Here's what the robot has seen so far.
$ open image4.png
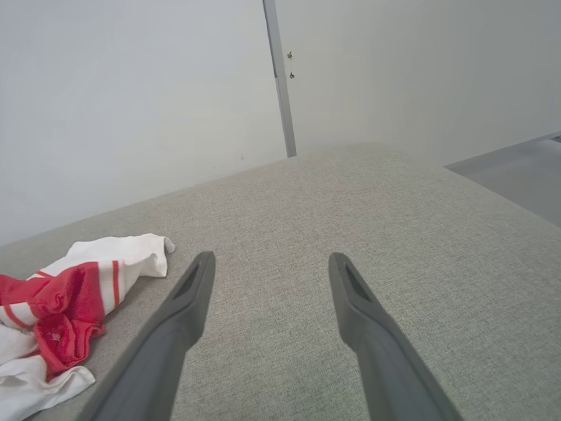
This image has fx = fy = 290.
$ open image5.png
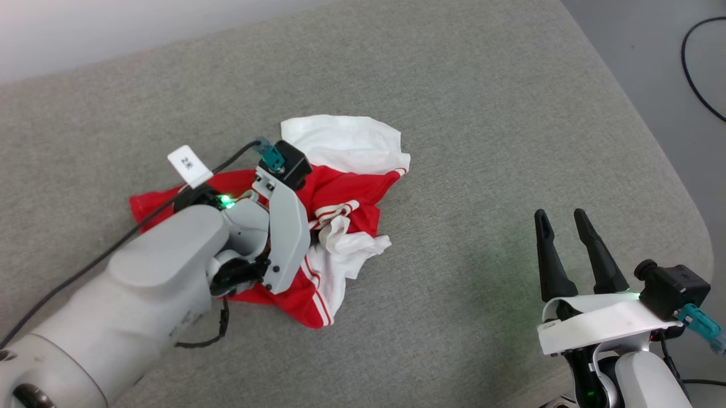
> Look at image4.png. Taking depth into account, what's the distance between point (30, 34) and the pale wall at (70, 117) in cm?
12.6 centimeters
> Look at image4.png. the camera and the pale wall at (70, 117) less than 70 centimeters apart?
Yes
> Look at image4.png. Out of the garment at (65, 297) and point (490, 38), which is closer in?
The garment at (65, 297)
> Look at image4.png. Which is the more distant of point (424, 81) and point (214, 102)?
Point (424, 81)
